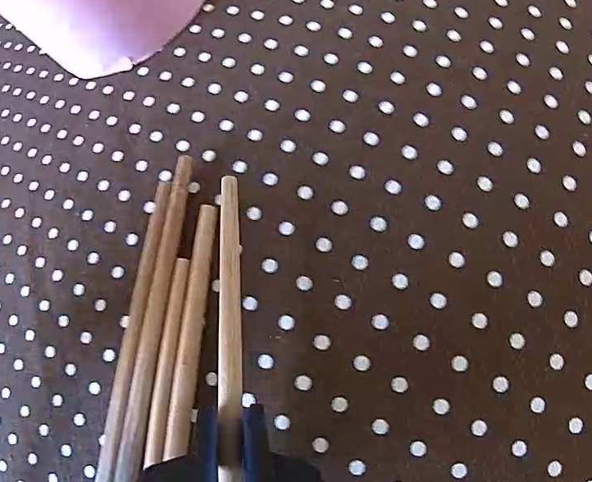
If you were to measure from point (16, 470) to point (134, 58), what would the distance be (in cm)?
16.0

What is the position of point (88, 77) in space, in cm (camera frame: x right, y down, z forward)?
(-8.3, -7.0, 18.9)

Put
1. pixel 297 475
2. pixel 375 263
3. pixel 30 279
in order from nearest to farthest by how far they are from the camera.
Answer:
1. pixel 297 475
2. pixel 375 263
3. pixel 30 279

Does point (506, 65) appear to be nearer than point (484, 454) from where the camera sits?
No

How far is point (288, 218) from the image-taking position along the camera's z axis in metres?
0.15

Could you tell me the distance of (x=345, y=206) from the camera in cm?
14.3

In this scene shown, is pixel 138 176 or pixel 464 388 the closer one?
pixel 464 388

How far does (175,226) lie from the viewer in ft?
0.49

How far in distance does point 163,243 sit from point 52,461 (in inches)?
3.20

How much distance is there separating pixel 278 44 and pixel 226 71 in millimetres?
20

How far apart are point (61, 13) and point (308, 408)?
15.4 centimetres

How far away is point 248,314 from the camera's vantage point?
139 millimetres

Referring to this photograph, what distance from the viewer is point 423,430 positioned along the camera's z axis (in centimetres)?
11.7

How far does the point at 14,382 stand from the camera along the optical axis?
153 mm

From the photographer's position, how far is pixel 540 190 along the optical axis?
0.423 ft

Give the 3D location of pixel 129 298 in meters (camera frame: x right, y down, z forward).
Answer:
(-0.052, 0.017, 0.151)

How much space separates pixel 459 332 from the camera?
0.12 meters

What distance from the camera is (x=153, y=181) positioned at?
16.2 cm

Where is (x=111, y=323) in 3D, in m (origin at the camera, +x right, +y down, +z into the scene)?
(-0.058, 0.026, 0.150)

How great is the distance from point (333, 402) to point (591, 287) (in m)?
0.08

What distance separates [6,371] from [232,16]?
0.515 feet

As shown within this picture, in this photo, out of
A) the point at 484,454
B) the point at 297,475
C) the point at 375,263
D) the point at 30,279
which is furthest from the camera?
the point at 30,279

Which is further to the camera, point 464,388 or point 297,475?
point 464,388
